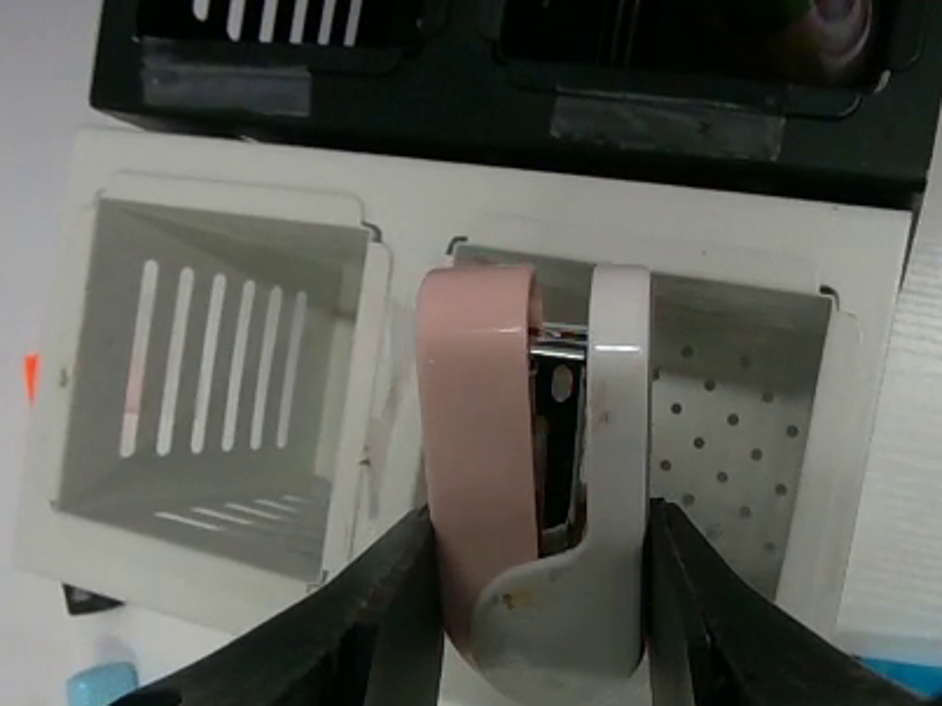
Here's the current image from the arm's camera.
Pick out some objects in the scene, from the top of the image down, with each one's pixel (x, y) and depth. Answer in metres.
- white plastic basket: [772, 316], 0.185 m
- black plastic object: [78, 601], 0.360 m

